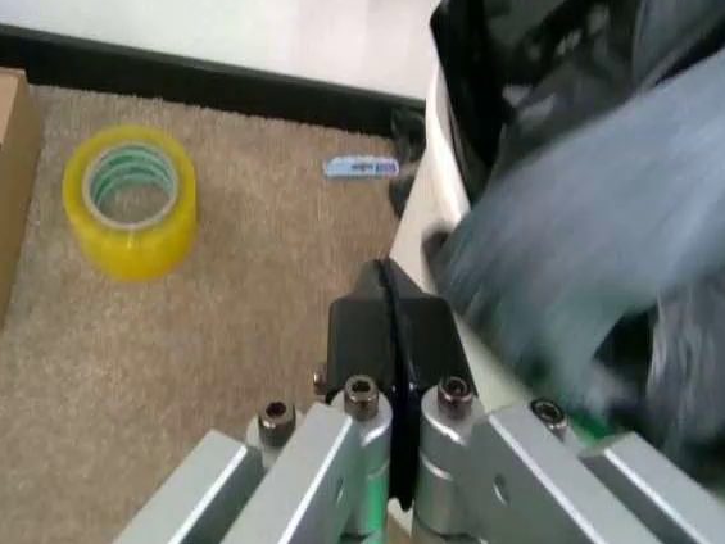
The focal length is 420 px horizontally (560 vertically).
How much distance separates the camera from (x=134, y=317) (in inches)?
15.52

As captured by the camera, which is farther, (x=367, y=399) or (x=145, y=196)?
(x=145, y=196)

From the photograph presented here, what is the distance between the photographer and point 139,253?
39.0 cm

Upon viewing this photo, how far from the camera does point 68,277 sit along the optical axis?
389 mm

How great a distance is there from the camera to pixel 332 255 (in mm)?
493

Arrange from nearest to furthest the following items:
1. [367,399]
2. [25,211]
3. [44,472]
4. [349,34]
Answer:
[367,399], [44,472], [25,211], [349,34]

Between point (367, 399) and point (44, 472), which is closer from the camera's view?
point (367, 399)

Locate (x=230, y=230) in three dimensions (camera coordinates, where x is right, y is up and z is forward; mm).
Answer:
(-148, 35, 465)

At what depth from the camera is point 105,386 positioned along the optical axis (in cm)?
36.2

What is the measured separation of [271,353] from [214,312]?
0.066 m

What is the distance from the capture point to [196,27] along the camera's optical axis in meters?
0.461

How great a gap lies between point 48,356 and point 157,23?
28.2 centimetres

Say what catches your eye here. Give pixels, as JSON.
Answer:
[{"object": "bag", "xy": [579, 167]}]

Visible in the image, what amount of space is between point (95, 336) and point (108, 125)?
19.9 centimetres

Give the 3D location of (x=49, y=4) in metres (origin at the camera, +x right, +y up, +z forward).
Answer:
(-0.323, 0.207, 0.418)

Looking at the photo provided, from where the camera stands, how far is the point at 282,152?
0.531m

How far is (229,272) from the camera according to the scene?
1.459ft

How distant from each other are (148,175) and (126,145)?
30 mm
